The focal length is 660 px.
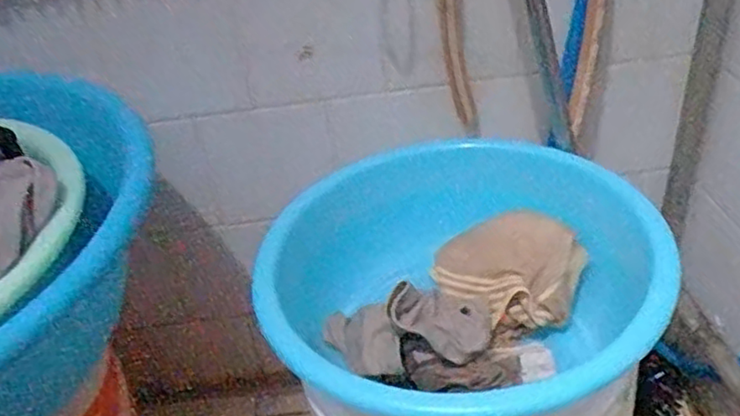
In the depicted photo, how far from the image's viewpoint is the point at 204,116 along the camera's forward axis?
0.713m

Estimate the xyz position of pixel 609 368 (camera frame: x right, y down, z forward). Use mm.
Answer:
(162, 108, 444)

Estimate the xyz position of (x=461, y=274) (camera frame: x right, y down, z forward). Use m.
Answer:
(0.083, 0.061, 0.599)

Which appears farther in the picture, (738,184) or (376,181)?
(738,184)

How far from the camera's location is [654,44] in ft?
2.402

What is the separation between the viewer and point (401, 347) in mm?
543

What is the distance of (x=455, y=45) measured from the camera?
709 mm

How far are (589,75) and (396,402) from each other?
1.398ft

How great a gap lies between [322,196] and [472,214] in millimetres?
167

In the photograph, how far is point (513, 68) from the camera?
713 mm

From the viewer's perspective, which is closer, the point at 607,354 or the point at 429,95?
the point at 607,354

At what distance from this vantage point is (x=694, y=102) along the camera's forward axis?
0.721 metres

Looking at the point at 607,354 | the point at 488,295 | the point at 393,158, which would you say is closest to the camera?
the point at 607,354

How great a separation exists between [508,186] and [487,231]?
89mm

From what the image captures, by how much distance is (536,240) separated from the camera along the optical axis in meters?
0.611

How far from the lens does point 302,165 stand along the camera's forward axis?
870 millimetres

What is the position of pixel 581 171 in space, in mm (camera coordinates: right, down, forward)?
(220, -38, 684)

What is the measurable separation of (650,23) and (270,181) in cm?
49.7

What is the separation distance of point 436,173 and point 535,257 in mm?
141

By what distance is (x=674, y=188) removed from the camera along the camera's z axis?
776mm

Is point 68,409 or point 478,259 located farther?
point 68,409

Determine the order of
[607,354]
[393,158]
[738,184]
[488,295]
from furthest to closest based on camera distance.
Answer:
[738,184] > [393,158] > [488,295] > [607,354]

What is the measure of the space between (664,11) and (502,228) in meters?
0.314
